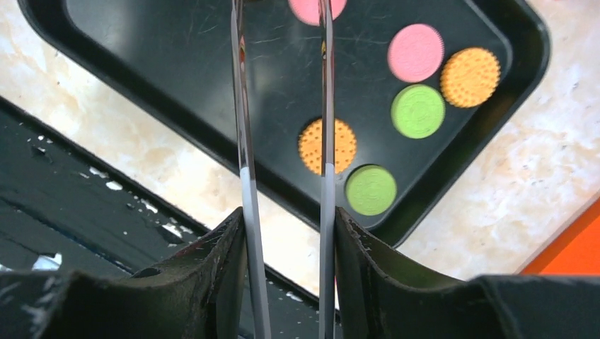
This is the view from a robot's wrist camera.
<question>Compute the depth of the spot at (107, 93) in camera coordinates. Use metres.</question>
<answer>0.238 metres</answer>
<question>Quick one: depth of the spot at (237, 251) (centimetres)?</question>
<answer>10.5 centimetres</answer>
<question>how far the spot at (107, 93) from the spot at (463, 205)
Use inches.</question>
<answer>12.8 inches</answer>
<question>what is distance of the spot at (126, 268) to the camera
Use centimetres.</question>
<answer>26.7 centimetres</answer>
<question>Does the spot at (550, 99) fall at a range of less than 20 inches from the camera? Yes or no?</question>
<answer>Yes</answer>
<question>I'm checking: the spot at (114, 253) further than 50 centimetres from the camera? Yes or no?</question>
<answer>No</answer>
